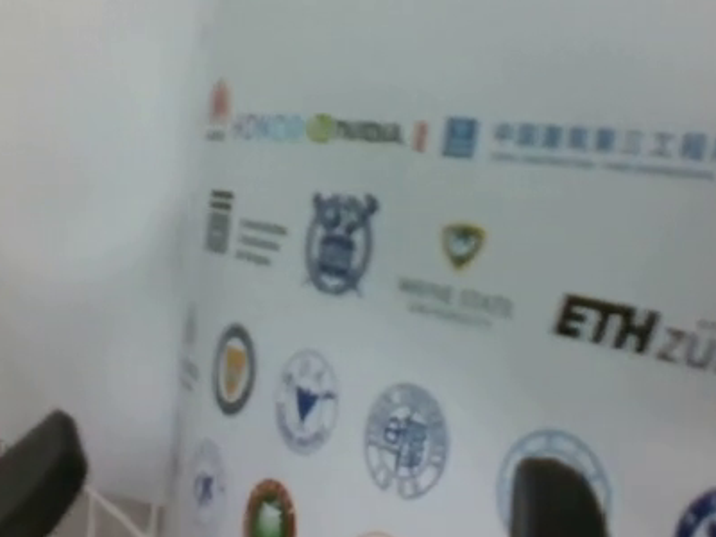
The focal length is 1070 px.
Which is closer to where the photo was taken from, point (308,244) or point (672,85)?
point (672,85)
Depth of point (451,61) from the viewer (cm)?
19
How far does the camera sit from point (562,317) (cm)?
17
Estimate how far from the lens point (579,332) is. In cm, please.
17
how far between point (622,280) and point (579,332)
In cm, please.
1
How far is point (559,437) from me, looking through this camera (cm)?
18
How much distance separates the camera from point (622,280) (cm)?
17
How far is point (562,317) to point (559,437) (cm)?
2
